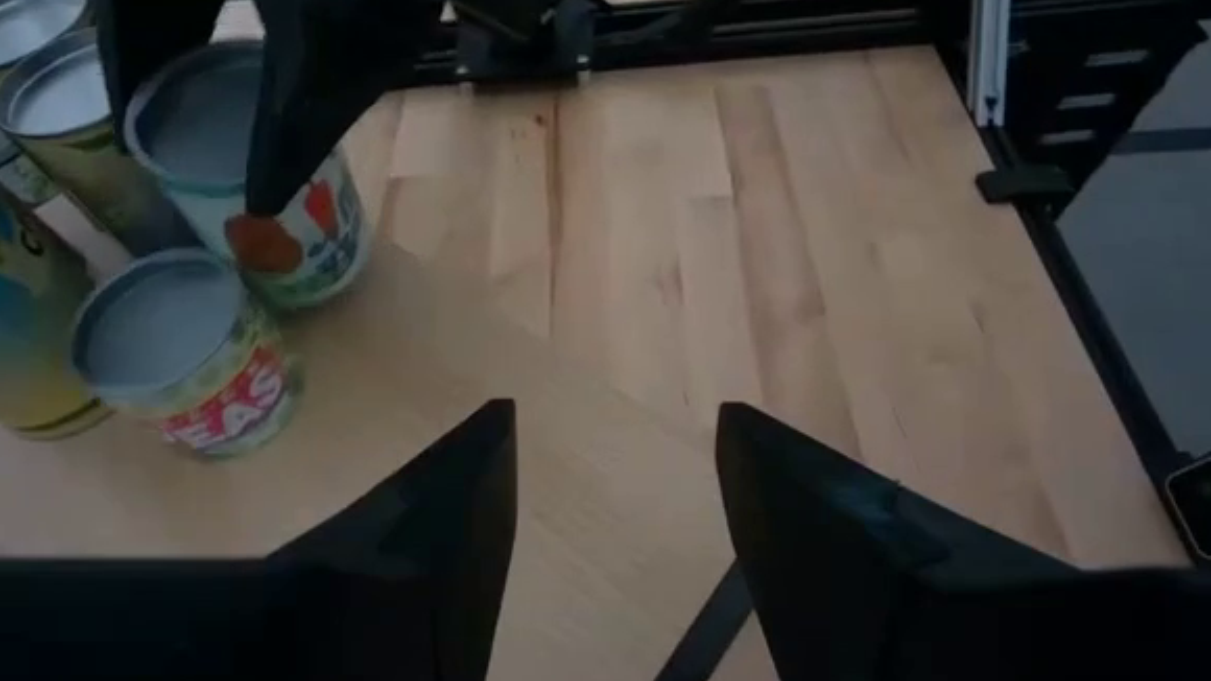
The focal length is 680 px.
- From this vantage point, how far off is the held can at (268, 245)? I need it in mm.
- 237 mm
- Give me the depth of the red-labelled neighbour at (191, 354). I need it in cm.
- 22.8 cm
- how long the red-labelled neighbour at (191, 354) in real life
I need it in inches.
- 3.1 in
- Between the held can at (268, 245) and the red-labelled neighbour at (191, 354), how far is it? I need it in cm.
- 4.5 cm
